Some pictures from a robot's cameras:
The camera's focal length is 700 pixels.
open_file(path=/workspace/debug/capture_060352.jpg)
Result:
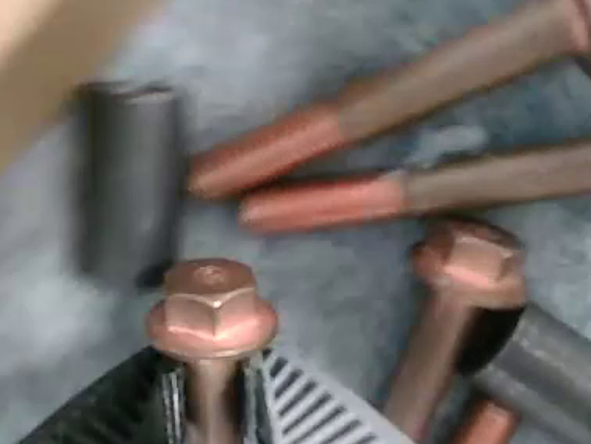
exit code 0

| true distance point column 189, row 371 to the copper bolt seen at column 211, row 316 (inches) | 0.7 |
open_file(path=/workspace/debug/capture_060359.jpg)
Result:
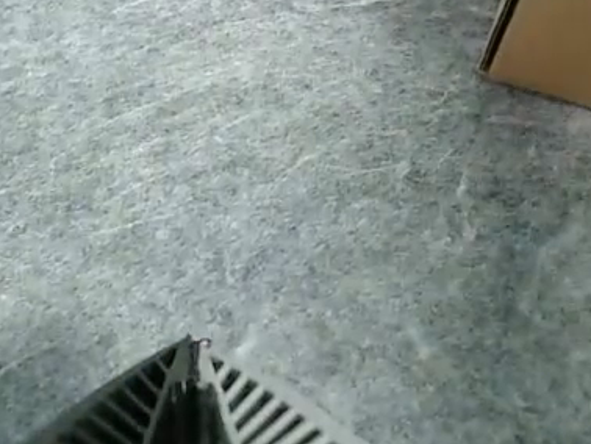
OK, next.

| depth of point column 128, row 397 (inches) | 4.2 |
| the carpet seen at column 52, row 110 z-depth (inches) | 8.2 |
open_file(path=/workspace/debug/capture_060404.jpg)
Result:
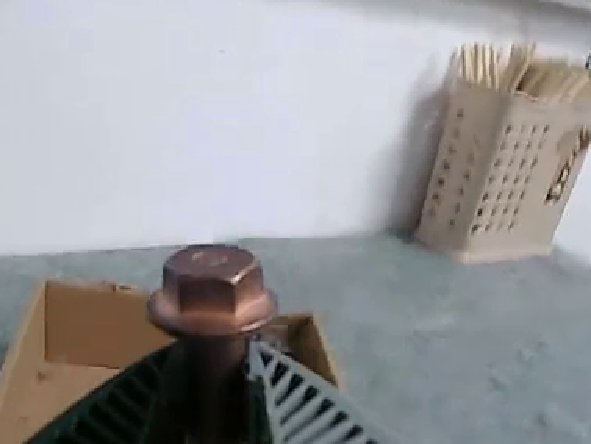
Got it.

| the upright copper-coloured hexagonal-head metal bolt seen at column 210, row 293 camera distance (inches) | 4.1 |
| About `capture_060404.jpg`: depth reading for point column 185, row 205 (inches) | 21.7 |
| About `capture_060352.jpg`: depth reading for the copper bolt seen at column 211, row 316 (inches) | 3.8 |
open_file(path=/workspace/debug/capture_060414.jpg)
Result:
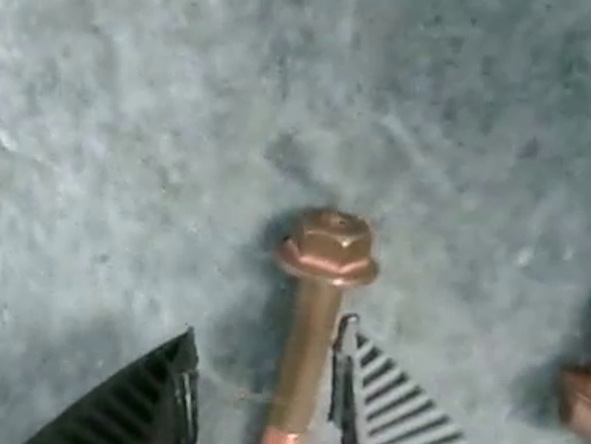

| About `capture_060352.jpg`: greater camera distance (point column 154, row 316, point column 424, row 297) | point column 424, row 297 |
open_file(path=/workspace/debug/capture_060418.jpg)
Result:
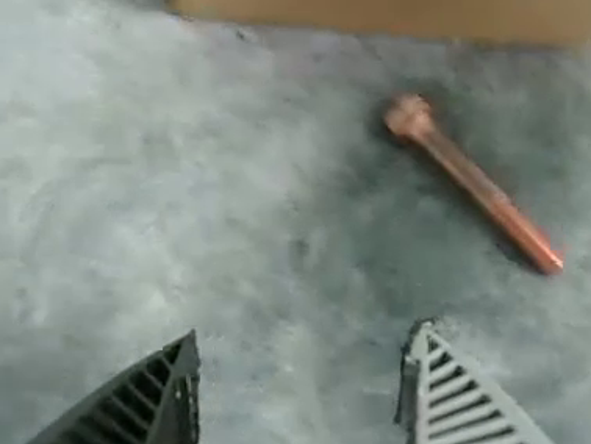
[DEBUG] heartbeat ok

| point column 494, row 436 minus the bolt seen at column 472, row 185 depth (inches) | -5.4 |
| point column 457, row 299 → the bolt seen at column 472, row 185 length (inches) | 1.5 |
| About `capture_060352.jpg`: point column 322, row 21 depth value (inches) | 4.7 |
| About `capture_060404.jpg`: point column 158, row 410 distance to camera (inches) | 4.2 |
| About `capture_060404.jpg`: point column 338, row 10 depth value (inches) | 22.1 |
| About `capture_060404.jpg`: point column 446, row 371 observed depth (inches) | 18.8 |
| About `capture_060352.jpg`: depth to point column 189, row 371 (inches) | 4.3 |
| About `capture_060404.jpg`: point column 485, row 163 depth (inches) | 25.6 |
